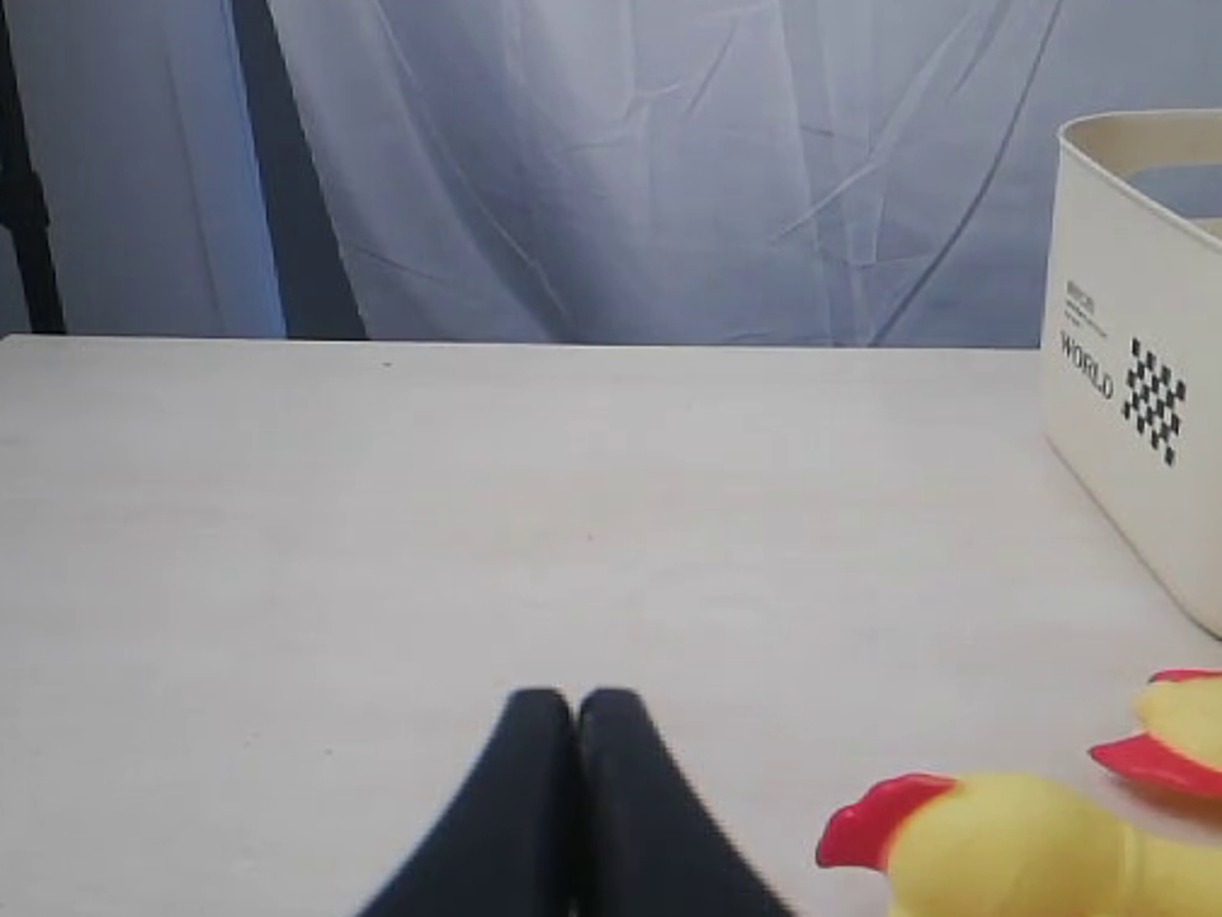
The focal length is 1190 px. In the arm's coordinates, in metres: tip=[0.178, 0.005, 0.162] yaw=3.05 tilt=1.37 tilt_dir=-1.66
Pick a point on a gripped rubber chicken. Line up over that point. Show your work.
Gripped rubber chicken: at (1012, 872)
Going straight down, the gripper lands: below the image
Offset right in the image ≈ 0.106 m
Offset up in the image ≈ 0.111 m
Image right, in the arm's axes = (cos(yaw), sin(yaw)) = (cos(3.05), sin(3.05)) = (-0.996, 0.091)
Image up, in the arm's axes = (-sin(yaw), cos(yaw)) = (-0.091, -0.996)
Move = offset right × image right + offset up × image up = 0.106 × (-0.996, 0.091) + 0.111 × (-0.091, -0.996) = (-0.116, -0.101) m
Target = tip + move = (0.178, 0.005) + (-0.116, -0.101) = (0.062, -0.096) m
Distance to move = √((-0.116)² + (-0.101)²) = 0.154 m
Lined up before moving (within 0.02 m)? 0.154 ≥ 0.02, so no
